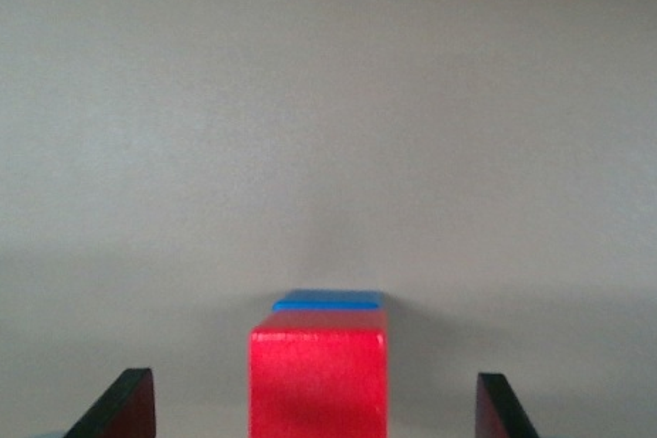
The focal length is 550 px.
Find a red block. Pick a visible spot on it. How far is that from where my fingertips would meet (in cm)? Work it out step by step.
Where the fingertips would meet: pixel (320, 386), depth ≈ 16.4 cm
Red block: pixel (317, 362), depth ≈ 19.3 cm
Forward = object depth − fingertip depth = 19.3 − 16.4 = 2.9 cm
Right of the fingertips ≈ -0.3 cm
Down from the fingertips ≈ 0.2 cm
Straight-line distance = √(forward² + right² + down²) = √(2.9² + (-0.3)² + 0.2²) = 2.9 cm
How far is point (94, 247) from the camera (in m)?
0.303
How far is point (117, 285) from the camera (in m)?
0.300
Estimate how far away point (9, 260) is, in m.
0.305
